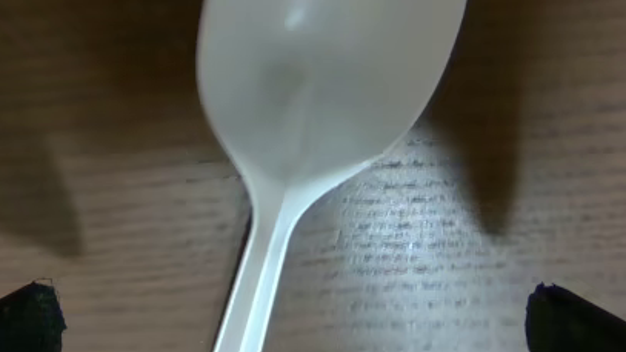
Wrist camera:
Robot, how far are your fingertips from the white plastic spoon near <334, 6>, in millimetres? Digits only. 58
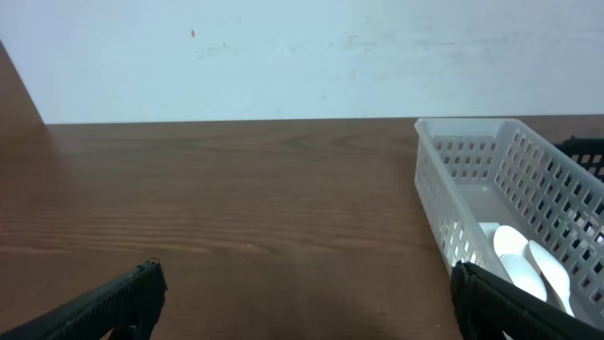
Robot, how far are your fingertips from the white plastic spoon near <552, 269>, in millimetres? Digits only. 286
